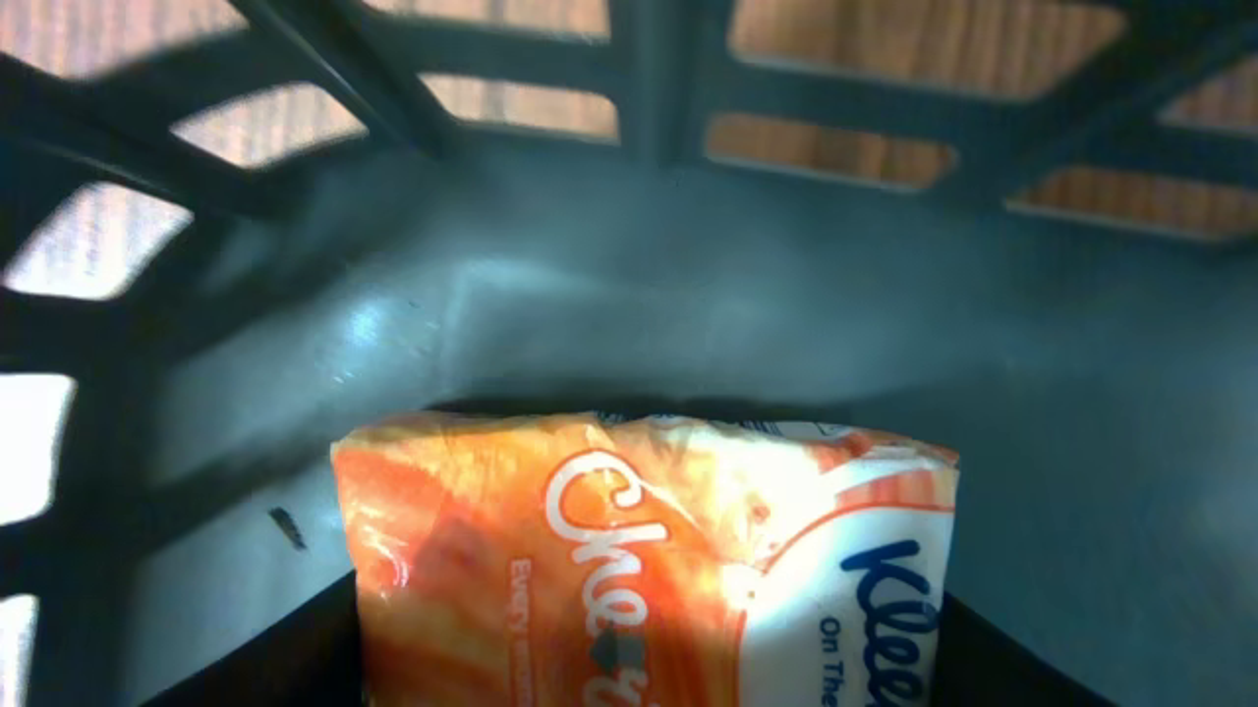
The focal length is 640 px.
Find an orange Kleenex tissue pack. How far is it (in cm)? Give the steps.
Position in the image: (653, 560)
Edges: (352, 559), (946, 559)
Size in the image = 946 - 352 = 594 px
True size ≈ 6.3 cm
Distance = focal length × true size / size in the image = 640 × 6.3 / 594 = 6.8 cm
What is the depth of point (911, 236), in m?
0.091
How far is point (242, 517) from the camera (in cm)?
9.8
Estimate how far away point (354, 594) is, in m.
0.074
